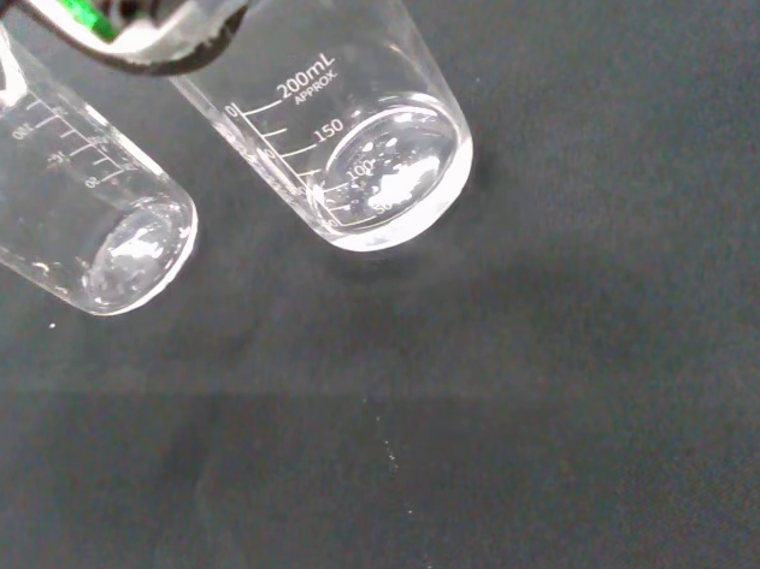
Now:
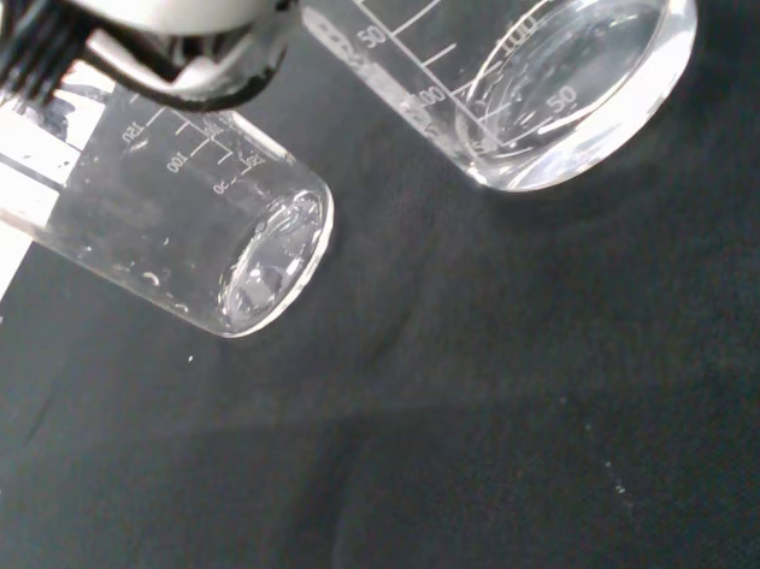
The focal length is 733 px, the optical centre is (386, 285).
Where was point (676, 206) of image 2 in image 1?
[443, 286]
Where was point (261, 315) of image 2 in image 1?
[127, 301]
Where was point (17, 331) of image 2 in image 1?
out of view
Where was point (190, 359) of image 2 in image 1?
[52, 326]
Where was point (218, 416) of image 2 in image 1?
[86, 380]
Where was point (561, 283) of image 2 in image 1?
[370, 322]
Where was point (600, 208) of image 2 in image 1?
[399, 276]
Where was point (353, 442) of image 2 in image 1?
[213, 413]
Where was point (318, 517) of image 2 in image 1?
[183, 465]
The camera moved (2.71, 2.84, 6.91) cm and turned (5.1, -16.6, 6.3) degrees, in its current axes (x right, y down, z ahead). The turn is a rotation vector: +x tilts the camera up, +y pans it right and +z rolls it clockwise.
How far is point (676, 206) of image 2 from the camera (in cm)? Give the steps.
Match in image 1: (443, 286)
Lens distortion: small
Without the rotation = (443, 286) rotated by (-5.1, 16.6, -6.3) degrees = (672, 335)
Parallax in y = 335 − 206 = 129 px
Pixels from centre = 335 − 285 = 50 px
Depth = (focal length × move down − pixels from centre × move ahead) / parallax = (733 × 2.84 − 50 × 6.91) / 129 = (2081.72 − 345.5) / 129 = 1736.22 / 129 = 13.5 cm
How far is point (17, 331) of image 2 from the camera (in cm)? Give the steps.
Match in image 1: out of view, so can't triangulate
Depth by eye ≈ 44.6 cm
